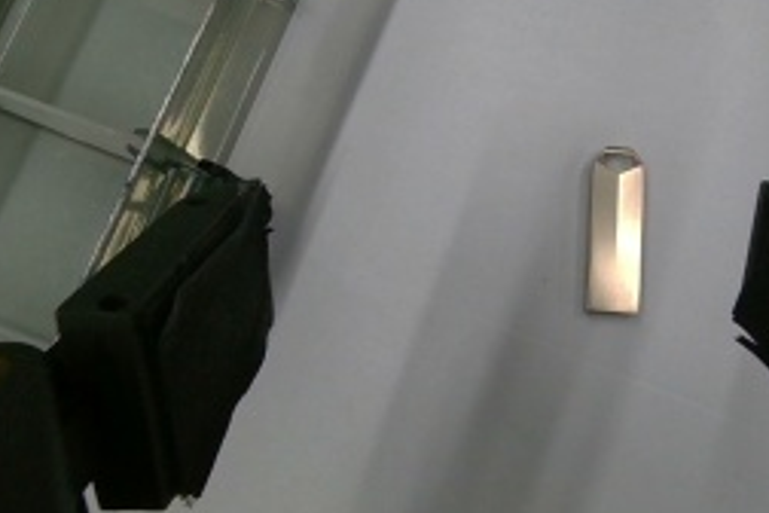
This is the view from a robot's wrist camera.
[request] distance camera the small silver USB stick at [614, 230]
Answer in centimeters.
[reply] That's 15.3 cm.
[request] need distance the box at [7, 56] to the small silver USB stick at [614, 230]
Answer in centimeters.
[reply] About 15.0 cm.
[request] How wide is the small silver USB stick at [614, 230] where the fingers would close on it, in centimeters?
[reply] Close to 1.3 cm.
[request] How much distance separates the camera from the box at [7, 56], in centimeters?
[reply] Roughly 15.7 cm from the viewpoint.
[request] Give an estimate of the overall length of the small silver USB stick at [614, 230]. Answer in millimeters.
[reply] It comes to about 38 mm.
